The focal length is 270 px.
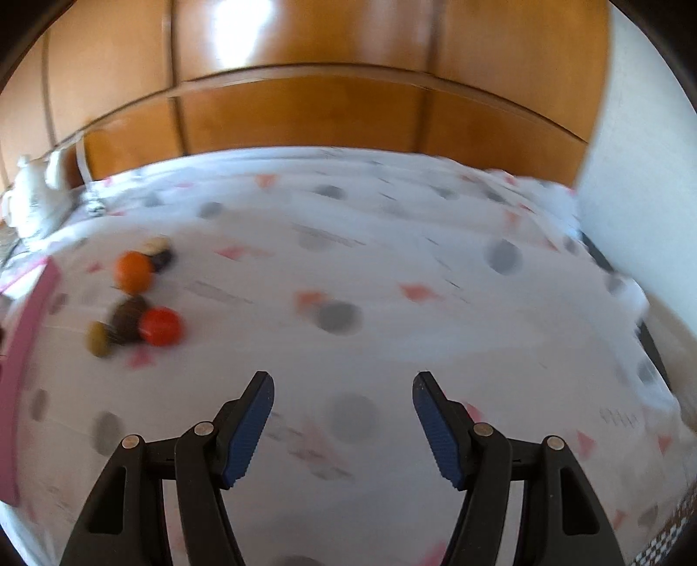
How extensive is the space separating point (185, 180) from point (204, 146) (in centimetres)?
8.0

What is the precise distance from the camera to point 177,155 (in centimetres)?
34.9

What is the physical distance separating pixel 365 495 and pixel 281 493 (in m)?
0.044

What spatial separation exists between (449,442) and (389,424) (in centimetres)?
7.4

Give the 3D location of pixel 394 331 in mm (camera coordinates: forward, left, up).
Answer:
(183, -36, -19)

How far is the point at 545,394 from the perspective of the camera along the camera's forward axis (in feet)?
0.488

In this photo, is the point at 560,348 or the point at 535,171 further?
the point at 535,171

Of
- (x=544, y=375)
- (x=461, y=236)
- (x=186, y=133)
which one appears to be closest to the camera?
(x=544, y=375)

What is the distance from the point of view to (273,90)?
0.292 metres

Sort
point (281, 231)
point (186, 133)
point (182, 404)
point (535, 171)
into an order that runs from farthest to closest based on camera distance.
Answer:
point (535, 171)
point (186, 133)
point (281, 231)
point (182, 404)

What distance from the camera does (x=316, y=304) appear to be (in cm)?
19.7

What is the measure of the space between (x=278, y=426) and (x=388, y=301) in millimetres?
119

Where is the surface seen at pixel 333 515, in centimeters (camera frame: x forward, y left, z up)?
(10.4, 0.4, -10.6)

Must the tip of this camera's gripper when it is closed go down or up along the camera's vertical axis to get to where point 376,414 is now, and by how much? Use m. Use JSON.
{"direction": "down", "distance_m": 0.027}

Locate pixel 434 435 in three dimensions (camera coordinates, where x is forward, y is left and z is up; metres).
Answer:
(0.084, -0.033, -0.047)

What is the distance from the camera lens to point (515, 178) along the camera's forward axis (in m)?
0.325

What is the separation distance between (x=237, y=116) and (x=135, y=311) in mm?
337

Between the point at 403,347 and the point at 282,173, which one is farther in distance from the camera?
the point at 282,173

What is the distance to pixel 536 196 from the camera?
1.010 feet

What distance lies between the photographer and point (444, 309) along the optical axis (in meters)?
0.198

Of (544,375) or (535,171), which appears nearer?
(544,375)

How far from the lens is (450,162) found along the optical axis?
0.365 m

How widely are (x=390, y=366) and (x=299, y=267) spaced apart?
0.371 feet

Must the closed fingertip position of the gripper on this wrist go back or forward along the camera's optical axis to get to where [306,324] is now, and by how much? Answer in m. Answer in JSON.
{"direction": "forward", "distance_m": 0.055}

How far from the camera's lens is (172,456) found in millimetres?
61

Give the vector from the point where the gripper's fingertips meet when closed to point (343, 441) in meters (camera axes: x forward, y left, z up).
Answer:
(0.004, 0.001, -0.039)

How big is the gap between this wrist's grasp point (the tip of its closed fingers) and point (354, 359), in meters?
0.039
